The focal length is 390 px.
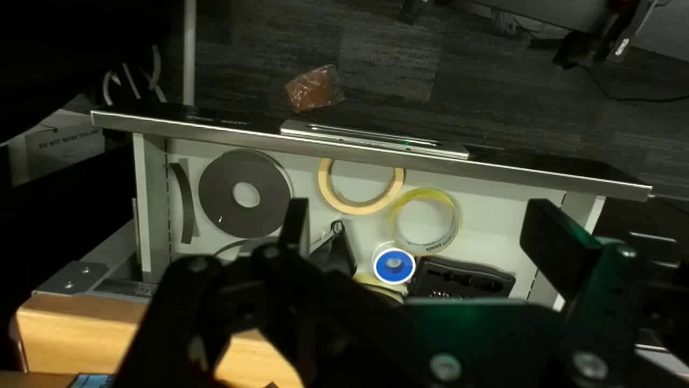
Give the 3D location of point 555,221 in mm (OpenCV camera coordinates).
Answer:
(73, 9, 139)

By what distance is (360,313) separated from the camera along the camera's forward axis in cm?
8.2

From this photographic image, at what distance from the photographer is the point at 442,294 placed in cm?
54.9

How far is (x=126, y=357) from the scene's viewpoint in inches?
3.01

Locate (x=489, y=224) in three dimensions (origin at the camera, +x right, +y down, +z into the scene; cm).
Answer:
(19.1, 3.8, 52.9)

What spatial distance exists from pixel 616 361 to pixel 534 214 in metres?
0.092

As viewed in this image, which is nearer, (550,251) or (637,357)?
(637,357)

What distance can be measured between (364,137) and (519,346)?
1.365 ft

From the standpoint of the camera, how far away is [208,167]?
513 mm

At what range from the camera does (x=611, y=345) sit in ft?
0.236

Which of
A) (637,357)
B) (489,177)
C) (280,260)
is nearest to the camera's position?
(637,357)

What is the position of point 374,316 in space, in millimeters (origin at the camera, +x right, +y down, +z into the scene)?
(6, 25, 82)

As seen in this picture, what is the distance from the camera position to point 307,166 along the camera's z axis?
0.509 m

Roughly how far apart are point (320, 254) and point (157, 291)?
1.408 ft

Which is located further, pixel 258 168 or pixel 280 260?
pixel 258 168

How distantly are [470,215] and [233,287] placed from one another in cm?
46.1

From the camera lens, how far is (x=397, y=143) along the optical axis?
18.72 inches

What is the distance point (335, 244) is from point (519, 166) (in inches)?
9.54

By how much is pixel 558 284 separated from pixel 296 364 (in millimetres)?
93

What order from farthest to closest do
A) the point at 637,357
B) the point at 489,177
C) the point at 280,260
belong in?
the point at 489,177 > the point at 280,260 > the point at 637,357

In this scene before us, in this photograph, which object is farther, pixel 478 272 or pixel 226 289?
pixel 478 272

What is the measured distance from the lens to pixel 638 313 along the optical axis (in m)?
0.084

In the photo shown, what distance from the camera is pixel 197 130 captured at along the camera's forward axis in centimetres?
45.7
